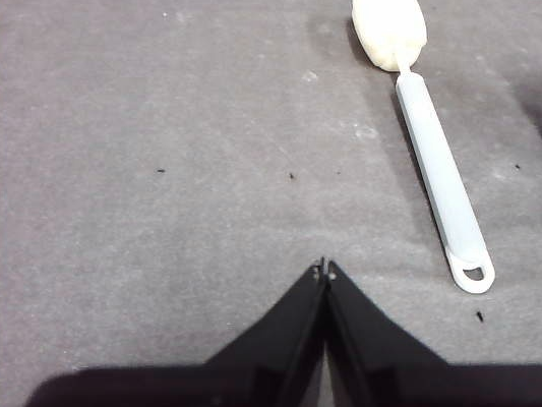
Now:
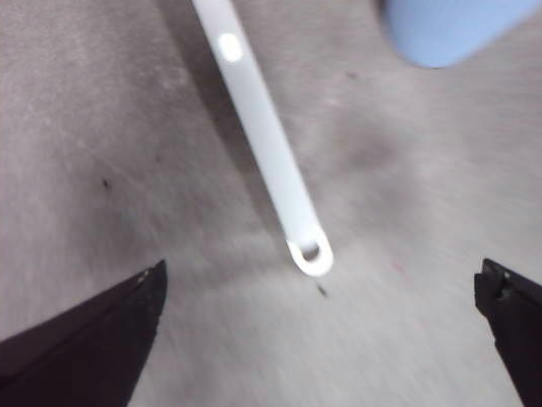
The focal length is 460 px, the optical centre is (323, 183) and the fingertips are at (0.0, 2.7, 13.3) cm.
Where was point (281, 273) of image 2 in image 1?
[436, 283]
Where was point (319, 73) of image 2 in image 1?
[488, 158]
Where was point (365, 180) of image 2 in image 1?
[530, 238]
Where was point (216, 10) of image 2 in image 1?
[414, 94]
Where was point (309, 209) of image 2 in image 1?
[475, 234]
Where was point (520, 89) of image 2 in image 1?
out of view
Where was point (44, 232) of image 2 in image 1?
[230, 190]
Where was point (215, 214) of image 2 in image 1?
[378, 220]
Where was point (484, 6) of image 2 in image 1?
out of view
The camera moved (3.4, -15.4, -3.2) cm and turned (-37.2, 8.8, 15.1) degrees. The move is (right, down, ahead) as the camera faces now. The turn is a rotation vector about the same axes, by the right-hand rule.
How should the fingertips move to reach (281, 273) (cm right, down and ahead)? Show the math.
Same point in image 1: (436, 283)
Lens distortion: small
With the camera's turn undone = (436, 283) rotated by (37.2, -8.8, -15.1) degrees = (350, -53)
Parallax in y = -53 - 273 = -326 px
Pixels from centre = -53 - 183 = -236 px
Depth = (focal length * move down - pixels from centre * move ahead) / parallax = (460 * (-15.4) - (-236) * (-3.2)) / (-326) = (-7084 - 755.2) / (-326) = -7839.2 / (-326) = 24.0 cm
Right of the camera = (x - centre x) * depth / focal length = (281 - 323) * 24.0 / 460 = -2.2 cm
Down from the camera = (y - centre y) * depth / focal length = (273 - 183) * 24.0 / 460 = 4.7 cm
Offset = (right, down, depth) - fingertips = (-2.2, 4.7, 24.0) - (0.0, 2.7, 13.3) = (-2.2, 2.0, 10.7) cm
Between the fingers? no
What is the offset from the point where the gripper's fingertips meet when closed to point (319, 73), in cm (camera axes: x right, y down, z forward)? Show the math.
Same point in image 1: (488, 158)
Lens distortion: small
With the camera's turn undone = (488, 158) rotated by (37.2, -8.8, -15.1) degrees = (388, -245)
Parallax in y = -245 - 73 = -318 px
Pixels from centre = -245 - 183 = -428 px
Depth = (focal length * move down - pixels from centre * move ahead) / parallax = (460 * (-15.4) - (-428) * (-3.2)) / (-318) = (-7084 - 1369.6) / (-318) = -8453.6 / (-318) = 26.6 cm
Right of the camera = (x - centre x) * depth / focal length = (319 - 323) * 26.6 / 460 = -0.2 cm
Down from the camera = (y - centre y) * depth / focal length = (73 - 183) * 26.6 / 460 = -6.4 cm
Offset = (right, down, depth) - fingertips = (-0.2, -6.4, 26.6) - (0.0, 2.7, 13.3) = (-0.2, -9.1, 13.3) cm
Between the fingers? no
